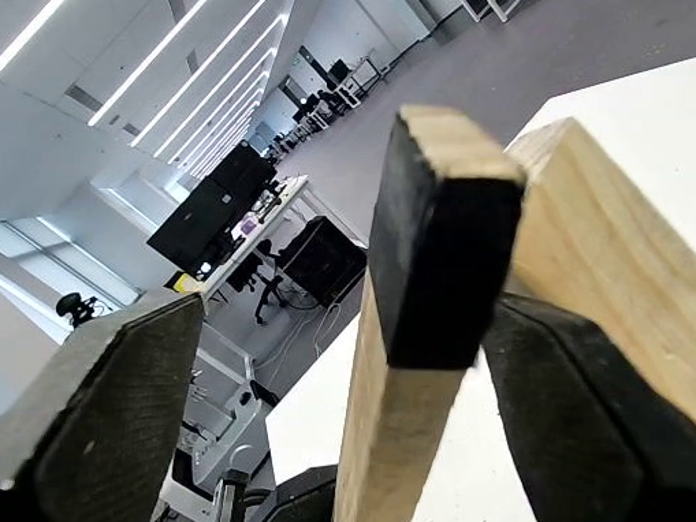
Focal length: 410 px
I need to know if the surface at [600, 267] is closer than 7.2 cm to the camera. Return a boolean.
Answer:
False
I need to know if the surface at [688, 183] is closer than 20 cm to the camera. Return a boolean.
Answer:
False
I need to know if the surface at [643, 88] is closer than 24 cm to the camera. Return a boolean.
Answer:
False
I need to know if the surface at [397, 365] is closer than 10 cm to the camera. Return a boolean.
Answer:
True
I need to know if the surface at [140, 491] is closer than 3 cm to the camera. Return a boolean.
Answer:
False
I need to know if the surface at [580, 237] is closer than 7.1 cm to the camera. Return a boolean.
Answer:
False
